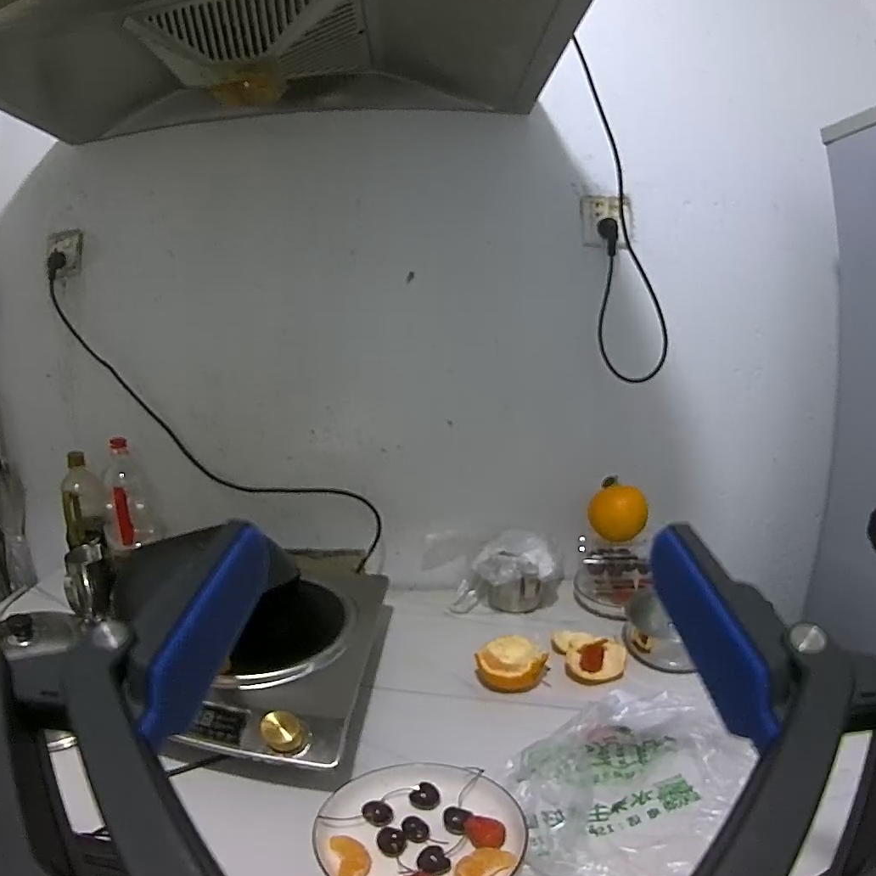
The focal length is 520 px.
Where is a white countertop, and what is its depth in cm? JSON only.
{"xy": [423, 698], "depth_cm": 56.9}
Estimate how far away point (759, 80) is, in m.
0.823
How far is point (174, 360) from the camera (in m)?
0.807
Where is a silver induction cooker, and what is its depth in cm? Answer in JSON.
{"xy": [287, 723], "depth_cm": 39.6}
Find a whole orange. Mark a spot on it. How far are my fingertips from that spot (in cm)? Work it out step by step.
Where the fingertips would meet: pixel (452, 524), depth ≈ 13.1 cm
Whole orange: pixel (616, 511), depth ≈ 73.0 cm
Forward = object depth - fingertip depth = 73.0 - 13.1 = 59.9 cm
Right of the fingertips ≈ 24.2 cm
Down from the fingertips ≈ 14.7 cm
Total distance = √(forward² + right² + down²) = √(59.9² + 24.2² + 14.7²) = 66.3 cm
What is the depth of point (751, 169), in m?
0.842
